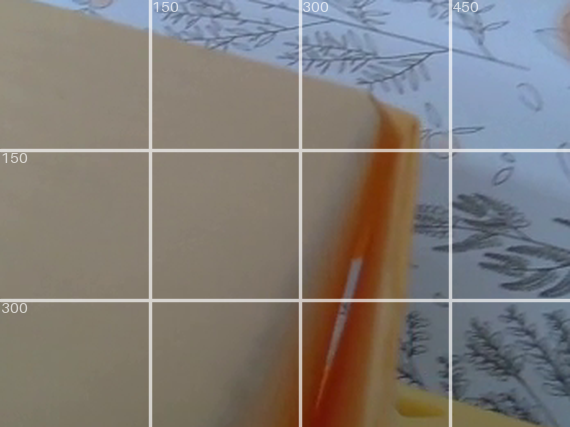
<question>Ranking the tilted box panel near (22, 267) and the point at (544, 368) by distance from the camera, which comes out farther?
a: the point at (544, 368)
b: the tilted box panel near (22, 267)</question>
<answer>a</answer>
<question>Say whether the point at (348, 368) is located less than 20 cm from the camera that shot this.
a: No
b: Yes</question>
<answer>b</answer>
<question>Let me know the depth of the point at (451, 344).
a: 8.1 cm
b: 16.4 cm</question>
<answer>b</answer>
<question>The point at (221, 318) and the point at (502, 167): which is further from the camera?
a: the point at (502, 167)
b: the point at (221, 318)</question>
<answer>a</answer>
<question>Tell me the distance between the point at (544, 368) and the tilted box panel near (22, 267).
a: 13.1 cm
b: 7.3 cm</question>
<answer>a</answer>
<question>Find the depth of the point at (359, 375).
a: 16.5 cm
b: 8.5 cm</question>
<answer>b</answer>
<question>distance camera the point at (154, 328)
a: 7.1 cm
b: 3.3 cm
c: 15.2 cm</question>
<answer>a</answer>
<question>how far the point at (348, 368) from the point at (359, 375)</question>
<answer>0.3 cm</answer>
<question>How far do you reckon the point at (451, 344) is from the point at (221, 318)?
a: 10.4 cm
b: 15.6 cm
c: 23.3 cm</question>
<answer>a</answer>
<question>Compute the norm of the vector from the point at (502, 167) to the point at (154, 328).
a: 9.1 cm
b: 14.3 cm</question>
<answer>b</answer>
